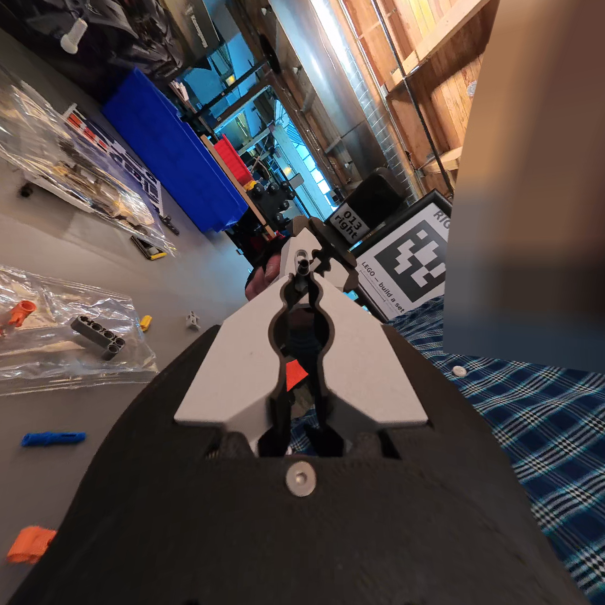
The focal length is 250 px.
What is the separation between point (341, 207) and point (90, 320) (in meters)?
0.24

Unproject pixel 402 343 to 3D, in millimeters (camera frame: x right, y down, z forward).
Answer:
(34, 14, 87)

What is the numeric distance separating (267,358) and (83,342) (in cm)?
16.1

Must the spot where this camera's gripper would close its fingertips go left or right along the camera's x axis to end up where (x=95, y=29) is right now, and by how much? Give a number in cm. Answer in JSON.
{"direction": "left", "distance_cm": 31.4}

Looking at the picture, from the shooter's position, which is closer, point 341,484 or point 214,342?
point 341,484

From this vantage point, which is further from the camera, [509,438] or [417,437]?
[509,438]

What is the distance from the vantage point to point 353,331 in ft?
0.30

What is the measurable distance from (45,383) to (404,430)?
181 millimetres

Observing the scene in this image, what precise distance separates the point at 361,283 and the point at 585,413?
0.50 meters

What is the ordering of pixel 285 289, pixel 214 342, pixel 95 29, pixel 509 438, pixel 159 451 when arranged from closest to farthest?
pixel 159 451 < pixel 214 342 < pixel 285 289 < pixel 509 438 < pixel 95 29

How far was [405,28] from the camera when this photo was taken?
10.314ft

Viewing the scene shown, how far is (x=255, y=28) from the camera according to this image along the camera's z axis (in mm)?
4903

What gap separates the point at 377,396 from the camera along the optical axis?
6.9cm

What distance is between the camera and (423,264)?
615 mm

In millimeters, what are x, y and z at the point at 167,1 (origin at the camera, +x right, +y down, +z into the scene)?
(-218, -488, 411)

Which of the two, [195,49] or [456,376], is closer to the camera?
[456,376]

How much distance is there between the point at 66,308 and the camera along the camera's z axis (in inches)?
6.81

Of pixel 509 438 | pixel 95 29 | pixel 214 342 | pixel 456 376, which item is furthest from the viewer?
pixel 95 29

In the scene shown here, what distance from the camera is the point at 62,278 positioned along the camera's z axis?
187 mm

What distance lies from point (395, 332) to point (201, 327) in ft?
0.90

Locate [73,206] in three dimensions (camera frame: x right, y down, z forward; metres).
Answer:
(-0.220, -0.092, 0.244)

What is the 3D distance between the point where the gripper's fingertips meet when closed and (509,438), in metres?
0.17

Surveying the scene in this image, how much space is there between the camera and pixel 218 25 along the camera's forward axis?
188.53 inches

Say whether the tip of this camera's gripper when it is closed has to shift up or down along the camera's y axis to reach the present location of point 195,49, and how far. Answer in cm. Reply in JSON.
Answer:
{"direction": "up", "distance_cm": 48.8}

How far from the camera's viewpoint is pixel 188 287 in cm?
34.7

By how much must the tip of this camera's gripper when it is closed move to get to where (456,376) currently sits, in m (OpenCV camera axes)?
(0.137, 0.082, 0.075)

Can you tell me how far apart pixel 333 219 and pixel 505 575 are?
287 mm
